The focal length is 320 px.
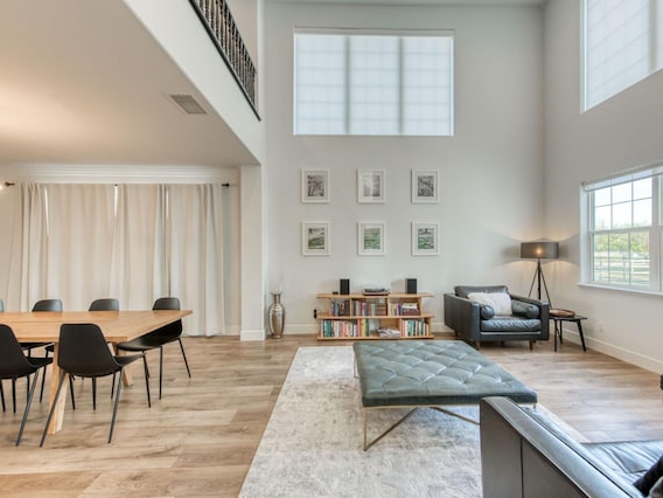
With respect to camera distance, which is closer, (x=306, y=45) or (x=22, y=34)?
(x=22, y=34)

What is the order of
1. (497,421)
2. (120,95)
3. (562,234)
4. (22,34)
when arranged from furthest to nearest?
(562,234) > (120,95) > (22,34) > (497,421)

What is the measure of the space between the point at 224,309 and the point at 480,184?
177 inches

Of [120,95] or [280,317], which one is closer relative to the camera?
[120,95]

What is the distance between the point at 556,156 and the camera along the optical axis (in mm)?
4711

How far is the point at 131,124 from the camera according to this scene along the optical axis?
3191mm

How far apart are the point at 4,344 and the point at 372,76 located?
17.4ft

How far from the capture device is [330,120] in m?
5.07

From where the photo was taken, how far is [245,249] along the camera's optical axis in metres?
4.66

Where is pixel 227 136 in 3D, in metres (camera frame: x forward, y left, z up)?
(3.51, 1.13, 1.23)

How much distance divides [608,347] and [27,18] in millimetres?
5847

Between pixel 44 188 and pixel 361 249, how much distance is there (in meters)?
4.74

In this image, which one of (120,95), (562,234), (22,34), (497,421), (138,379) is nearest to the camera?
(497,421)

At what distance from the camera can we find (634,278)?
352cm

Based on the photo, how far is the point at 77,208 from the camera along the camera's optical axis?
4833 mm

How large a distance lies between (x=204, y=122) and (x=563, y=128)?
4.93 m

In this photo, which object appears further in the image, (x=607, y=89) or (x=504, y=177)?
(x=504, y=177)

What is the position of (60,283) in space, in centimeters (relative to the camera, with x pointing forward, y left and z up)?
(479, 395, -50)

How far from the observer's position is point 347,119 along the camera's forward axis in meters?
5.08

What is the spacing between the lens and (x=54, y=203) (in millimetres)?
4812

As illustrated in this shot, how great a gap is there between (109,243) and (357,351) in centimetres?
421

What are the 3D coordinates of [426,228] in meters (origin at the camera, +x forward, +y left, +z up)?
(4.98, -1.53, 0.33)

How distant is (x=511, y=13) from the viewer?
498 cm
